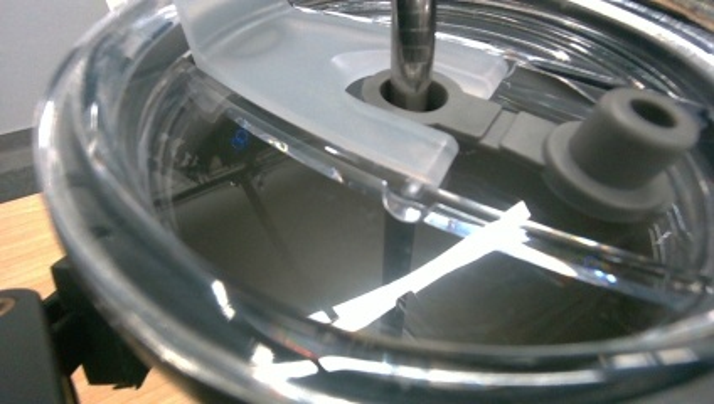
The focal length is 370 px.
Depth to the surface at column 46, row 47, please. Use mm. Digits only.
1326
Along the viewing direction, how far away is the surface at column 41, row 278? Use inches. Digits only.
12.5
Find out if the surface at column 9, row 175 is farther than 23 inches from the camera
Yes
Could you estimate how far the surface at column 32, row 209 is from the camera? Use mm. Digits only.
374
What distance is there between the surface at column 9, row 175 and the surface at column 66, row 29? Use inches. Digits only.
22.5
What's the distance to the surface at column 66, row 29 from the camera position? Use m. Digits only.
1.322
